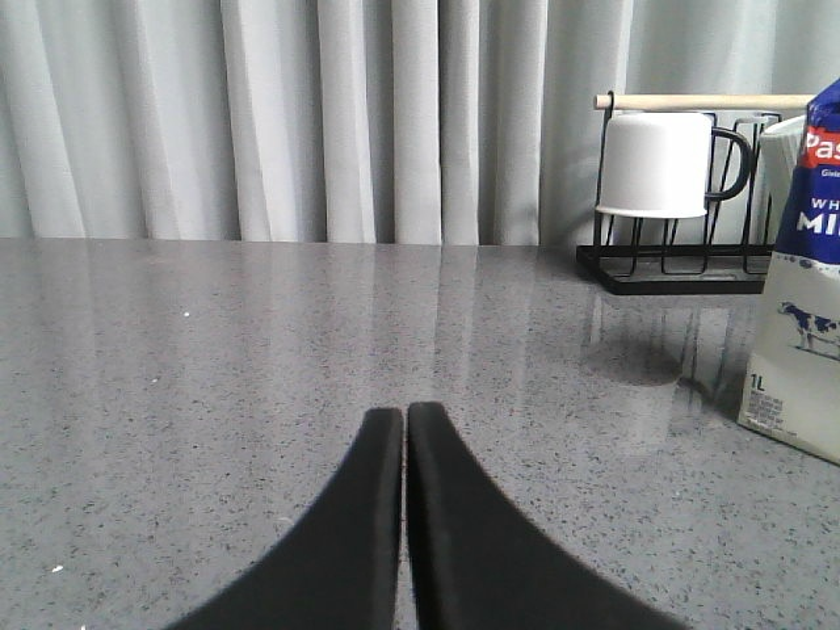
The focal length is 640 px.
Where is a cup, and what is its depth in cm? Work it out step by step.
Position in the image: (654, 171)
Edge pixels: (603, 166), (750, 166)
Apparent size = 750 - 603 = 147 px
Real size ~ 12.6 cm
Distance = focal length * real size / apparent size = 640 * 12.6 / 147 = 54.9 cm
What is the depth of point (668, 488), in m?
0.322
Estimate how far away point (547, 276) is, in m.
0.657
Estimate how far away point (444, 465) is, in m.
0.090
